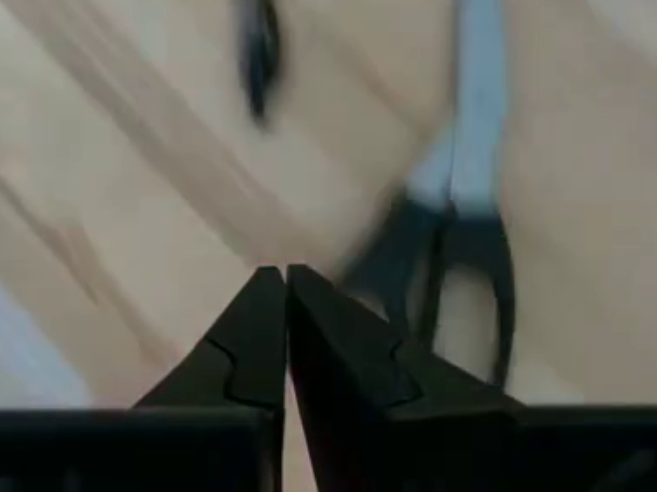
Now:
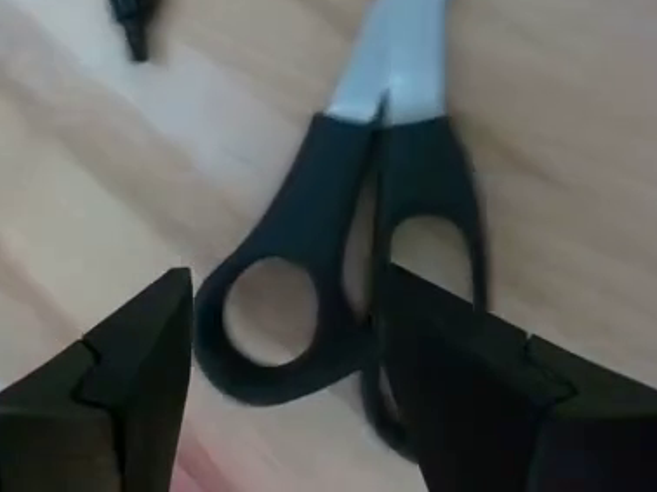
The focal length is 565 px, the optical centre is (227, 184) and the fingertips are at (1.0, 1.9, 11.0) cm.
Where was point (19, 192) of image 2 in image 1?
[124, 214]
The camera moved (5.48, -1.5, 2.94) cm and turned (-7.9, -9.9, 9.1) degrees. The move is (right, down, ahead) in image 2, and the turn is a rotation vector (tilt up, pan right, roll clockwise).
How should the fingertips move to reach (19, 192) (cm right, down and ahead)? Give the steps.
Same point in image 1: (124, 214)
Lens distortion: small
With the camera's turn undone = (124, 214) rotated by (7.9, 9.9, -9.1) degrees = (222, 144)
Shift in x = 222 − 19 = 203 px
Pixels from centre = 222 − 227 = -5 px
Depth = (focal length × move right − pixels from centre × move ahead) / shift = (565 × 5.48 − (-5) × 2.94) / 203 = (3096.2 − (-14.7)) / 203 = 3110.9 / 203 = 15.3 cm
Right of the camera = (x − centre x) × depth / focal length = (19 − 227) × 15.3 / 565 = -5.6 cm
Down from the camera = (y − centre y) × depth / focal length = (192 − 184) × 15.3 / 565 = 0.2 cm
Offset = (right, down, depth) − fingertips = (-5.6, 0.2, 15.3) − (1.0, 1.9, 11.0) = (-6.6, -1.7, 4.3) cm
Between the fingers? no
